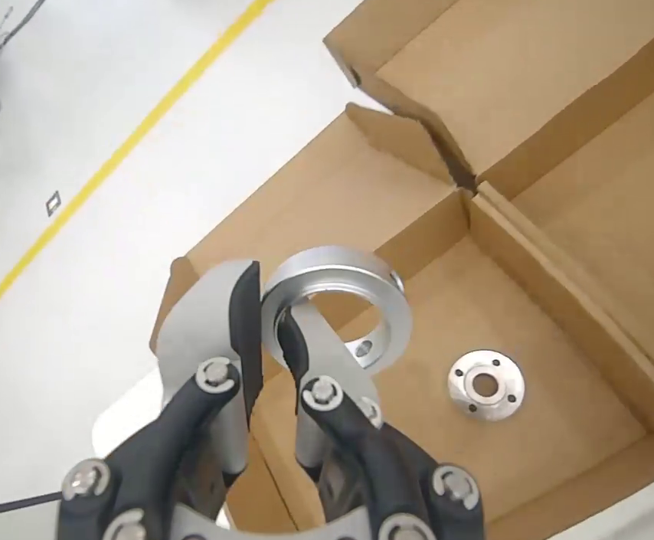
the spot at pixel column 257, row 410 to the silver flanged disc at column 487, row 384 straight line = 225 mm
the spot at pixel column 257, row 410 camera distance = 383 mm
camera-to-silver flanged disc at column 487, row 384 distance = 315 mm
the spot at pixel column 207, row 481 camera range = 76 mm
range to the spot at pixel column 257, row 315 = 107 mm
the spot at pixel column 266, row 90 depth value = 1525 mm
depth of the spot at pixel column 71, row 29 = 2427 mm
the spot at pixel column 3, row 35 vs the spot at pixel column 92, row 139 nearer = the spot at pixel column 92, row 139
